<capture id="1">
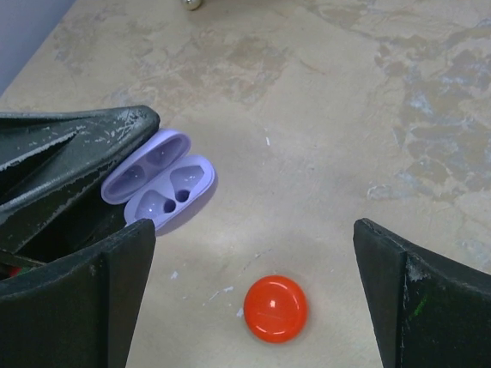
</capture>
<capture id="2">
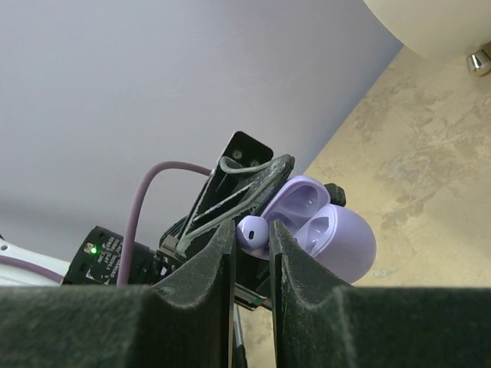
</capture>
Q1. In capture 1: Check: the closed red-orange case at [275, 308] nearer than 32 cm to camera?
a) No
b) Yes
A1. b

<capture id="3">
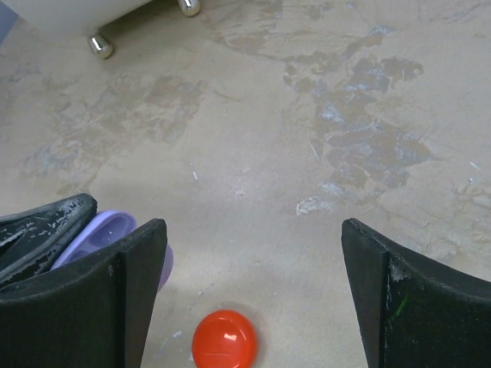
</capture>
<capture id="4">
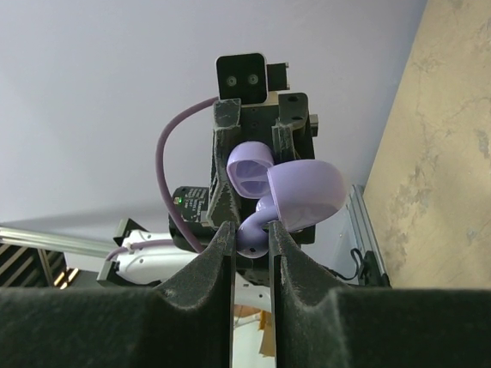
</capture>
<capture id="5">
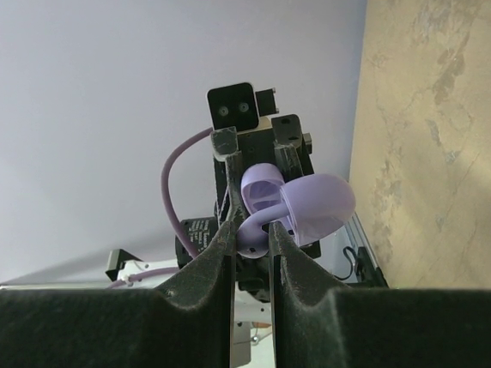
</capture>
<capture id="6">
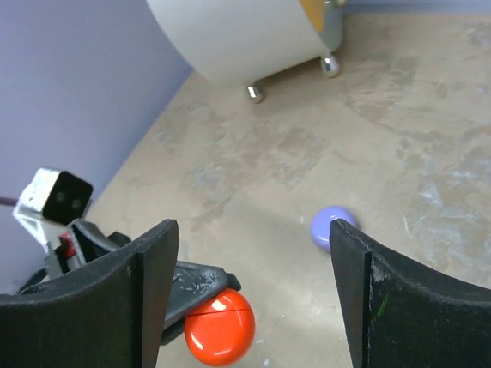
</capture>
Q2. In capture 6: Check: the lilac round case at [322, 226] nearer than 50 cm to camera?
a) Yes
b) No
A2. a

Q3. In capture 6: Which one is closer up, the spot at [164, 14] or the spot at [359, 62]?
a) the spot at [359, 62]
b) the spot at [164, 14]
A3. b

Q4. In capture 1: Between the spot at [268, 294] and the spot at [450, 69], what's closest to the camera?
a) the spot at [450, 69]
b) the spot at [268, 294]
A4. b

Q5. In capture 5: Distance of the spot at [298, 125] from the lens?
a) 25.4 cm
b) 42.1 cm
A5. a

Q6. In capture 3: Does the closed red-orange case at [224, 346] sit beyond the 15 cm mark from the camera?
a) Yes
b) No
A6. a

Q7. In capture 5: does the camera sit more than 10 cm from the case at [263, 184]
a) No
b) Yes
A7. b

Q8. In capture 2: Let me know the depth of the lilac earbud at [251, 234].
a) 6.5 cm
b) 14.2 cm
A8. b

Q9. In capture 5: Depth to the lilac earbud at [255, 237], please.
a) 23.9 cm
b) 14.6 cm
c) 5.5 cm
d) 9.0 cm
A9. b

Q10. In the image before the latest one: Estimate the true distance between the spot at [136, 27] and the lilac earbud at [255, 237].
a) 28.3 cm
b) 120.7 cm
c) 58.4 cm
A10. c

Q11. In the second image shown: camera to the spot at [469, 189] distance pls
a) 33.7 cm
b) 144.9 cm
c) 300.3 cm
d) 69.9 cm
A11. a

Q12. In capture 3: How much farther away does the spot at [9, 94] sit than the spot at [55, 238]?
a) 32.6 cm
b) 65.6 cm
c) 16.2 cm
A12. a

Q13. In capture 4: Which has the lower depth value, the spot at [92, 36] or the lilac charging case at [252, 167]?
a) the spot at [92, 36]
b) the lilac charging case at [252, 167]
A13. b

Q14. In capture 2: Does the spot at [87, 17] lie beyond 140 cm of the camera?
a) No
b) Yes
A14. a

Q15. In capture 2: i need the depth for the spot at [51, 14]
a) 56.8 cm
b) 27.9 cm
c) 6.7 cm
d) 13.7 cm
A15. a

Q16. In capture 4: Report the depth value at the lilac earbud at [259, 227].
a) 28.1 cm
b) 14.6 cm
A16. b

